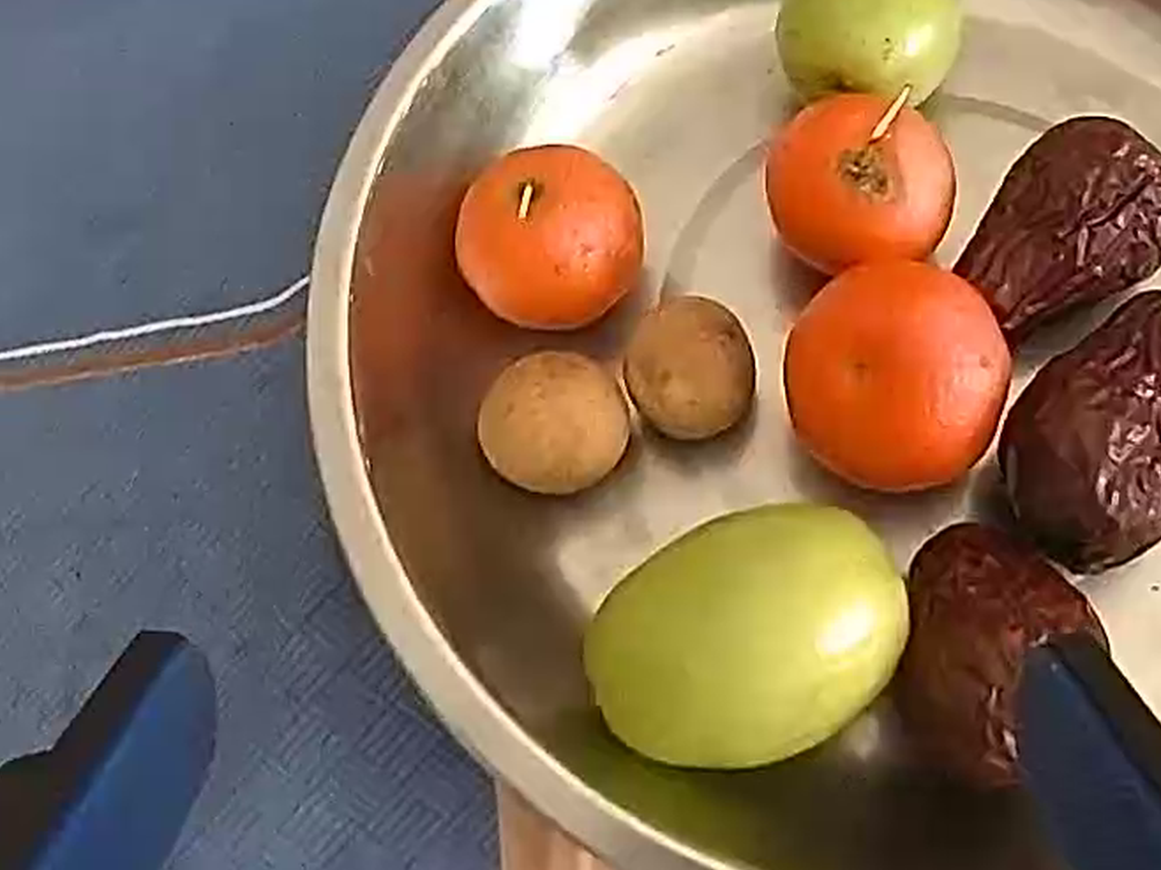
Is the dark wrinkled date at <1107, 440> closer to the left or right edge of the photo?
Right.

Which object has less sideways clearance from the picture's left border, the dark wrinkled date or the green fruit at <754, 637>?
The green fruit.

